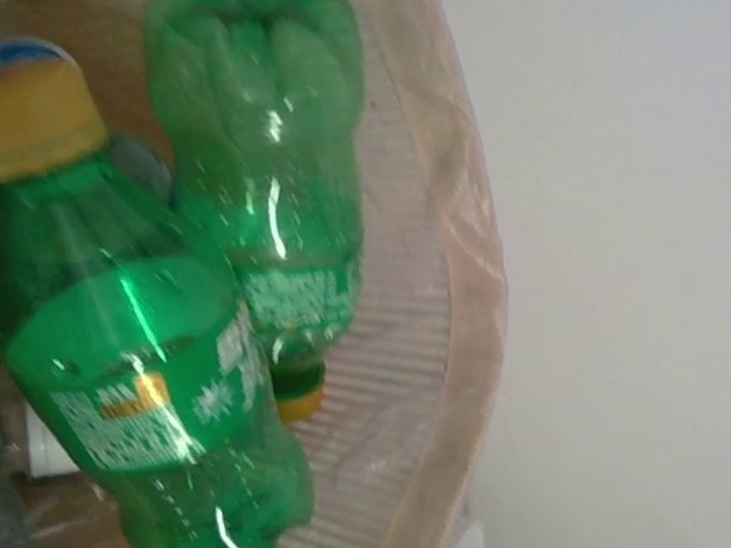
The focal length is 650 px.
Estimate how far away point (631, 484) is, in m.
0.751
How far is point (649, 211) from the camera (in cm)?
49.6
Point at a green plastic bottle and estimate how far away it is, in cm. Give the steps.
Position in the image: (124, 336)
Edge pixels: (23, 389), (221, 256)
Apparent span = √((221 - 23)² + (389 - 256)²) = 239 px
True span ≈ 5.8 cm
Depth = focal length × true span / apparent span = 650 × 5.8 / 239 = 15.8 cm
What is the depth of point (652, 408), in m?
0.647
